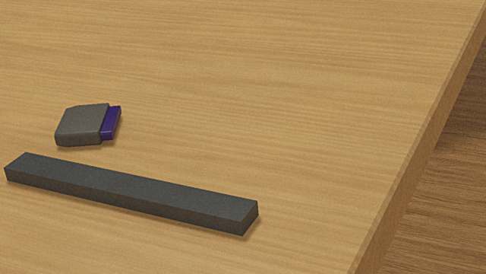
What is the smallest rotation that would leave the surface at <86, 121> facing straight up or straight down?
~0°.

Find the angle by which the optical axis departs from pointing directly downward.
~61°.

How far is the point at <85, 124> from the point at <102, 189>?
~6.7 centimetres.

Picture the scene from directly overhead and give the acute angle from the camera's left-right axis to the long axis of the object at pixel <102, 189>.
~26°.

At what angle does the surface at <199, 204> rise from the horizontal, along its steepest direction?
~0°.

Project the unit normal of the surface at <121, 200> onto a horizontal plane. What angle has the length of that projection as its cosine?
~0°.

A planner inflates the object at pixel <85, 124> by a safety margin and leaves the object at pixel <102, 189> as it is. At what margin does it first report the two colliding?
~1.9 centimetres.

